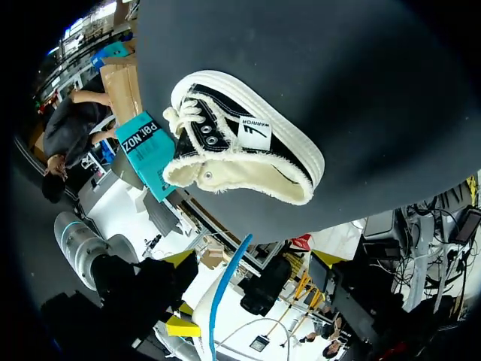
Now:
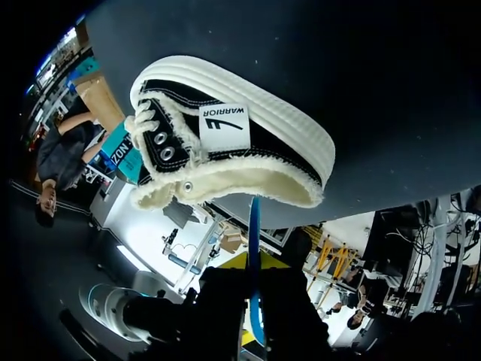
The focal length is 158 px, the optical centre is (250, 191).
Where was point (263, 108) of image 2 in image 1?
[280, 127]
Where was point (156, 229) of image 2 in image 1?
[139, 231]
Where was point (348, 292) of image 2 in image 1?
[323, 323]
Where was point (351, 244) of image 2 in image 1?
hidden
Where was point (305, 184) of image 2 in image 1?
[301, 182]
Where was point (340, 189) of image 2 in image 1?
[325, 197]
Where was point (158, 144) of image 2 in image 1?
[204, 133]
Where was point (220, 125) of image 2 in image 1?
[253, 131]
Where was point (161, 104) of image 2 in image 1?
[207, 105]
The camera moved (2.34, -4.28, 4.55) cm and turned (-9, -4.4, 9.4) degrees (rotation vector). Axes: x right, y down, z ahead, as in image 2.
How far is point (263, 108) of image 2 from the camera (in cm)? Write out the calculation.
Same point in image 1: (280, 127)
Lens distortion: too large to triangulate
Depth by eye ≈ 11.2 cm
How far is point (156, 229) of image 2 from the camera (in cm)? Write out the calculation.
Same point in image 1: (139, 231)
Lens distortion: too large to triangulate
Depth by eye ≈ 306.9 cm
